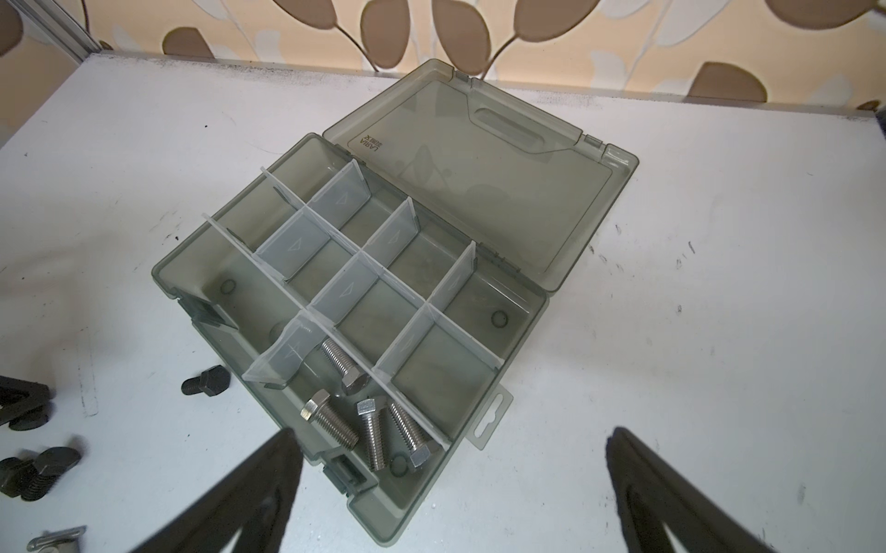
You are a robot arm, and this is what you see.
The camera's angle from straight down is 24 deg.
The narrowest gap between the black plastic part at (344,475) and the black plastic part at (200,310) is 15 centimeters.
